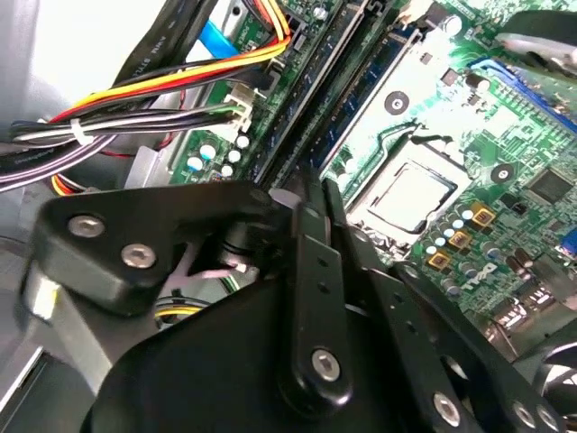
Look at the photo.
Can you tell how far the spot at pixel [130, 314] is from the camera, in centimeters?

7.0 cm.

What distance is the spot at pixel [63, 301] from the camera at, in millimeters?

69 mm.

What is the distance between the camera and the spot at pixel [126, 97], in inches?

4.7 in.

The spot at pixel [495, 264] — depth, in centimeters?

22.9 cm.

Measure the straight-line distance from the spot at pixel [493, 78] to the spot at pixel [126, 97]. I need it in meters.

0.160 m.

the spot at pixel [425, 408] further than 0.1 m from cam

No.

